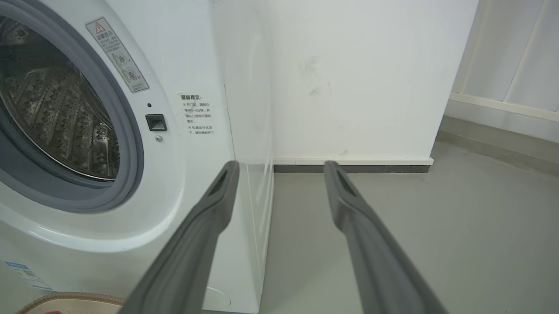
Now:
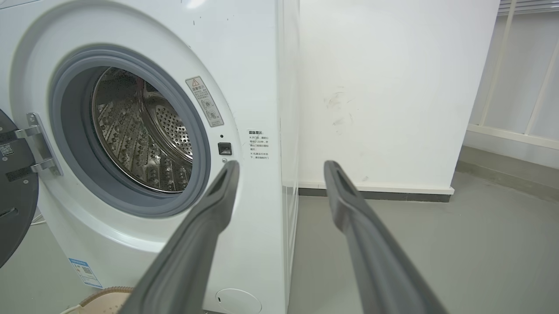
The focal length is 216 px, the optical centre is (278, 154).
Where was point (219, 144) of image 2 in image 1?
[147, 116]
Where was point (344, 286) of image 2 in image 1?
[322, 267]
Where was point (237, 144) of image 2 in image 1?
[170, 115]
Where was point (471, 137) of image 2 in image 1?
[451, 106]
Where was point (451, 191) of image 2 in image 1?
[431, 161]
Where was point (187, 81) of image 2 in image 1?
[87, 26]
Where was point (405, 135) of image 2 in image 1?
[385, 104]
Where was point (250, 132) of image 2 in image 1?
[182, 97]
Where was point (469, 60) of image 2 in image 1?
[455, 18]
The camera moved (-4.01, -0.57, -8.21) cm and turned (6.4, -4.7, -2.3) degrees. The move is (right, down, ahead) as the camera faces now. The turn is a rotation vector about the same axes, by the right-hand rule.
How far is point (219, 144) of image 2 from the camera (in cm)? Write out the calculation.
Match in image 1: (147, 116)
Lens distortion: small
Without the rotation = (147, 116) rotated by (-6.4, 4.7, 2.3) degrees = (173, 137)
Disparity in x = 173 − 219 = -46 px
Pixels from centre = 173 − 278 = -105 px
Depth = (focal length × move right − pixels from centre × move ahead) ÷ disparity = (216 × (-4.01) − (-105) × (-8.21)) ÷ (-46) = (-866.16 − 862.05) ÷ (-46) = -1728.21 ÷ (-46) = 37.6 cm
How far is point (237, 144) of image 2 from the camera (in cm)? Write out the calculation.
Match in image 1: (170, 115)
Lens distortion: small
Without the rotation = (170, 115) rotated by (-6.4, 4.7, 2.3) degrees = (194, 137)
Disparity in x = 194 − 237 = -43 px
Pixels from centre = 194 − 278 = -84 px
Depth = (focal length × move right − pixels from centre × move ahead) ÷ disparity = (216 × (-4.01) − (-84) × (-8.21)) ÷ (-43) = (-866.16 − 689.64) ÷ (-43) = -1555.8 ÷ (-43) = 36.2 cm
